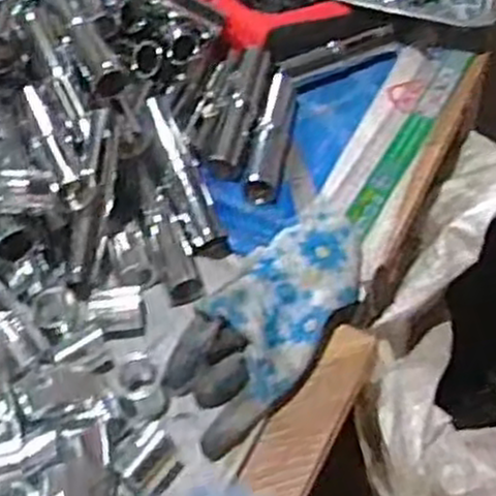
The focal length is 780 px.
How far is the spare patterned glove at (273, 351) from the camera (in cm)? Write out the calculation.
Endpoints: (170, 396), (352, 225)
Actual span ≈ 16.8 cm
Span in the image = sqrt((352 - 170)^2 + (396 - 225)^2) = 250 px
Distance from the camera = focal length * actual span / span in the image = 780 * 16.8 / 250 = 52.4 cm
